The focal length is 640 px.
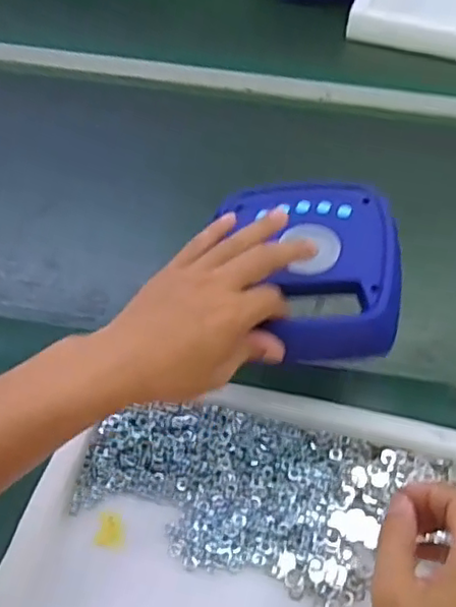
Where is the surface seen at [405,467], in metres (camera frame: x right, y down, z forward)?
(0.150, 0.140, 0.524)

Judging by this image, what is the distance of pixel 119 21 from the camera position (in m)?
1.431

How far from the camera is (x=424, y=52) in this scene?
1.089m

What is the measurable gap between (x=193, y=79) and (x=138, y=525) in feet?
2.401

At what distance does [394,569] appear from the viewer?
1.237 feet

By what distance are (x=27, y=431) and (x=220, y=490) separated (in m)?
0.185

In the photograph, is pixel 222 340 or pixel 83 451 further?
pixel 83 451

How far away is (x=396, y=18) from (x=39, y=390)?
0.960 metres

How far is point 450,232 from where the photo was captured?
82.9cm

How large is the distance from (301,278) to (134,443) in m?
0.196

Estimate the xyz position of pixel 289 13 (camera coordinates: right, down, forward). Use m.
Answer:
(0.122, -0.562, 1.315)

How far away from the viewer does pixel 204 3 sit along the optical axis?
1.377 meters

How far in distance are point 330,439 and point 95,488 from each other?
0.664 feet

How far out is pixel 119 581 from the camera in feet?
1.508

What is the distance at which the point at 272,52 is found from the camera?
137.7cm

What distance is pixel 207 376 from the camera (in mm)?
440

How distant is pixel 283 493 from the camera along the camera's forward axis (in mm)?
507

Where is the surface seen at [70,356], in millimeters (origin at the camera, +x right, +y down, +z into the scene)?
(-103, 36, 419)

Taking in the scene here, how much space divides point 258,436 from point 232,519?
7.5 cm
